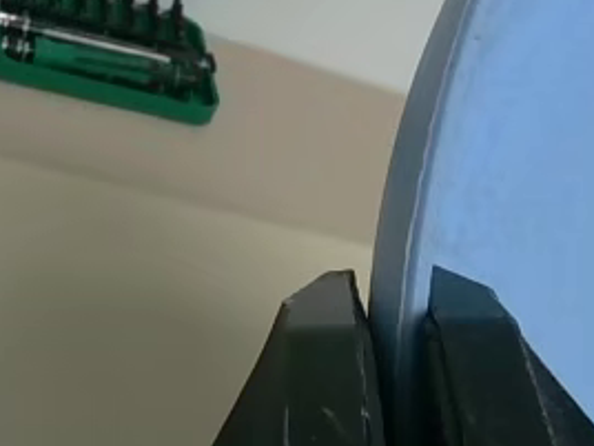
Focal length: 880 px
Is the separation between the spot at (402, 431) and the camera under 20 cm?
yes
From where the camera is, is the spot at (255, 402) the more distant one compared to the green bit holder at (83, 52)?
no
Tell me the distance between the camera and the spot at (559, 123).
13.4 cm
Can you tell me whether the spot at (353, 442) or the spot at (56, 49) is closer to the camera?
the spot at (353, 442)
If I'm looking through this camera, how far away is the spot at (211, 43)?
60.9 cm
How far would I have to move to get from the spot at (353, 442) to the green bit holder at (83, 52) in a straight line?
46.5 cm
